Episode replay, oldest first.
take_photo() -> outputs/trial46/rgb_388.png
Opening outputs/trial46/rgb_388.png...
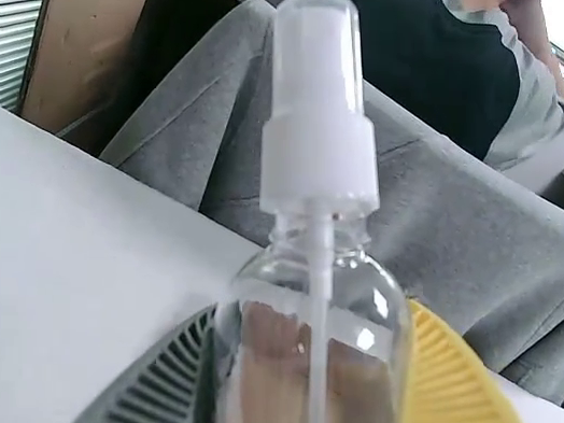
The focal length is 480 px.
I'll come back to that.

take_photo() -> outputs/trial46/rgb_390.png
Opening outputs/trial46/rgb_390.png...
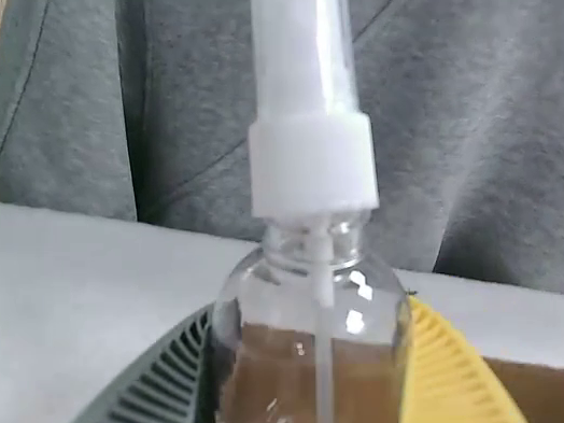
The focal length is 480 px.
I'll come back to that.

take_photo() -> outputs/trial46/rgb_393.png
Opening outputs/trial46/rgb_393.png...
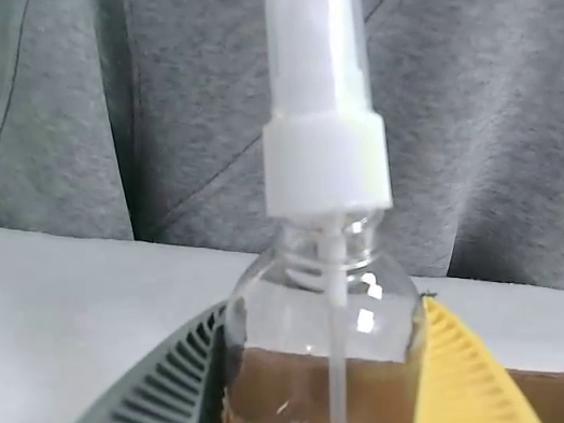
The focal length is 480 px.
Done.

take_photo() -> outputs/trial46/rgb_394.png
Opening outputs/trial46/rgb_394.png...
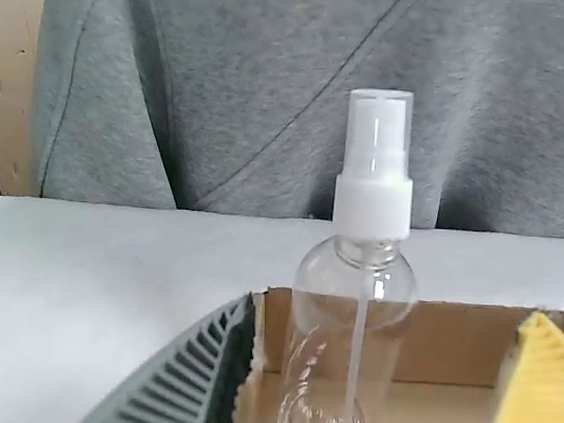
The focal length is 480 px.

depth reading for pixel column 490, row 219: 0.375m
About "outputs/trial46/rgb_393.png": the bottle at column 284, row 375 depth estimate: 0.100m
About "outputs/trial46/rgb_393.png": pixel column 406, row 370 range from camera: 0.099m
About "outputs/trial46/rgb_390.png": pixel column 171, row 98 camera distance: 0.291m
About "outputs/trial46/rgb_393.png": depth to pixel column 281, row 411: 0.101m
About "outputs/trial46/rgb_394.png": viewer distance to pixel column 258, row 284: 0.280m
